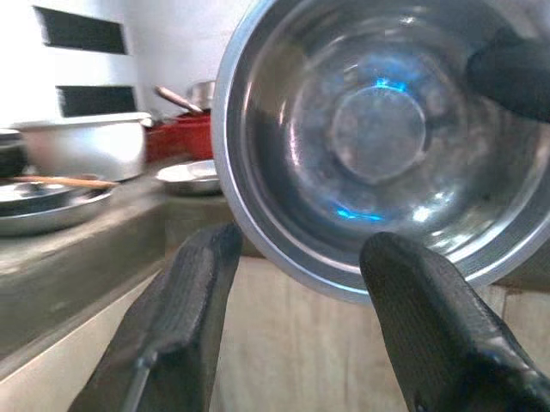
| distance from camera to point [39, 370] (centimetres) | 35.1 |
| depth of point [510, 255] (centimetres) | 13.7 |
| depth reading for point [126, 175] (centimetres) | 69.9 |
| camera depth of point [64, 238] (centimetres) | 39.2 |
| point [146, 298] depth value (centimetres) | 6.6 |
